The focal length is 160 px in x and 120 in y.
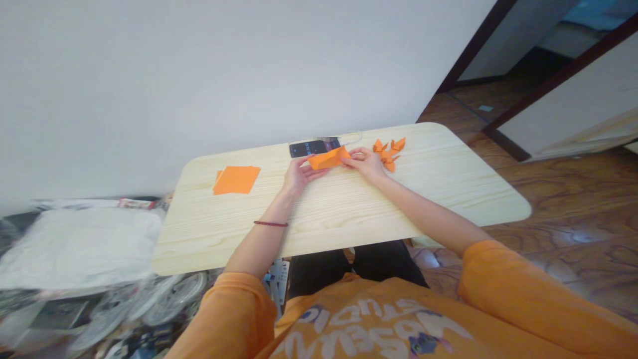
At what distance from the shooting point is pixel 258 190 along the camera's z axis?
39.9cm

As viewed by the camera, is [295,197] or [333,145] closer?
[295,197]

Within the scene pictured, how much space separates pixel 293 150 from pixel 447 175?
0.40 metres

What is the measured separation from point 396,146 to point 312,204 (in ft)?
0.97

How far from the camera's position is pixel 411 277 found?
15.02 inches

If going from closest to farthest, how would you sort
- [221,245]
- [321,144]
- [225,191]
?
[221,245] → [225,191] → [321,144]

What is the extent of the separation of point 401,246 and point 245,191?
18.31 inches

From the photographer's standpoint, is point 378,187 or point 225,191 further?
point 225,191

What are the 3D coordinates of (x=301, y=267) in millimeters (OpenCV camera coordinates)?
(-53, 295, 410)

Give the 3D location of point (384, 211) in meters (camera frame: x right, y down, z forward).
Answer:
(0.132, 0.086, 0.339)

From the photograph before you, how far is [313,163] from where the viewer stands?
0.38m

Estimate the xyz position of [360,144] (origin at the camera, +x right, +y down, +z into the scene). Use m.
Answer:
(0.110, -0.142, 0.458)

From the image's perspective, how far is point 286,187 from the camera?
0.31 m

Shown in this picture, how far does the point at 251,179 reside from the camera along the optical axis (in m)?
0.42

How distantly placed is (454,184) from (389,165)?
15.1cm

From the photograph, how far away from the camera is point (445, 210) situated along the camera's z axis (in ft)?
0.90

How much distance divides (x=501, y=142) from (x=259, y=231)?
6.247 feet

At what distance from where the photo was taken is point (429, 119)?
1442 mm

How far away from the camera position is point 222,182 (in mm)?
420

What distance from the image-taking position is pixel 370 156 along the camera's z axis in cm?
35.9

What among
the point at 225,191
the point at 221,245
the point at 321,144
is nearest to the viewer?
the point at 221,245

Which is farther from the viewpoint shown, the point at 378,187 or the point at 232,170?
the point at 232,170

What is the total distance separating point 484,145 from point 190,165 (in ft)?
6.39
